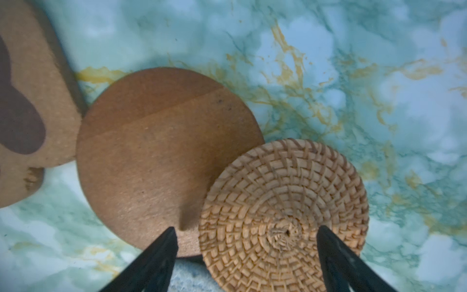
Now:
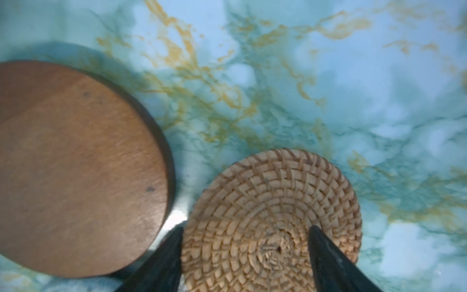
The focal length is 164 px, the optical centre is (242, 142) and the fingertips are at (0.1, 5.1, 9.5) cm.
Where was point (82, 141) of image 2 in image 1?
[206, 138]
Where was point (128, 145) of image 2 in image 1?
[243, 146]
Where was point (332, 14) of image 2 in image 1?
[414, 60]
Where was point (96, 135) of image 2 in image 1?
[220, 135]
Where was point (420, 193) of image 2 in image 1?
[457, 211]
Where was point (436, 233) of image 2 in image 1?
[464, 246]
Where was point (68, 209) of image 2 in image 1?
[177, 195]
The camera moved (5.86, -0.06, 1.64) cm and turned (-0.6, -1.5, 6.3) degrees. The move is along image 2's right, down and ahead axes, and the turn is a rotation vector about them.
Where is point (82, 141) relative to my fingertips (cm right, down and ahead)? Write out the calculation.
Same point in image 1: (206, 138)
Lens distortion: small
Without the rotation = (206, 138) rotated by (0.6, 1.5, -6.3) degrees = (210, 140)
Parallax in x = 210 - 82 = 128 px
Pixels from centre = 210 - 242 = -32 px
Depth = (focal length * move right - pixels from centre * move ahead) / parallax = (164 * 5.86 - (-32) * 1.64) / 128 = (961.04 - (-52.48)) / 128 = 1013.52 / 128 = 7.9 cm
Right of the camera = (x - centre x) * depth / focal length = (82 - 242) * 7.9 / 164 = -7.7 cm
Down from the camera = (y - centre y) * depth / focal length = (141 - 142) * 7.9 / 164 = 0.0 cm
Offset = (right, down, depth) - fingertips = (-7.7, 0.0, 7.9) - (0.1, 5.1, 9.5) = (-7.8, -5.1, -1.6) cm
Between the fingers? no
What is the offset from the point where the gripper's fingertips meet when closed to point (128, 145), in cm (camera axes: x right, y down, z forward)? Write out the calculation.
Same point in image 1: (243, 146)
Lens distortion: small
Without the rotation = (243, 146) rotated by (0.6, 1.5, -6.3) degrees = (248, 144)
Parallax in x = 248 - 128 = 120 px
Pixels from centre = 248 - 242 = 6 px
Depth = (focal length * move right - pixels from centre * move ahead) / parallax = (164 * 5.86 - 6 * 1.64) / 120 = (961.04 - 9.84) / 120 = 951.2 / 120 = 7.9 cm
Right of the camera = (x - centre x) * depth / focal length = (128 - 242) * 7.9 / 164 = -5.5 cm
Down from the camera = (y - centre y) * depth / focal length = (145 - 142) * 7.9 / 164 = 0.1 cm
Offset = (right, down, depth) - fingertips = (-5.5, 0.1, 7.9) - (0.1, 5.1, 9.5) = (-5.6, -5.0, -1.6) cm
Between the fingers? no
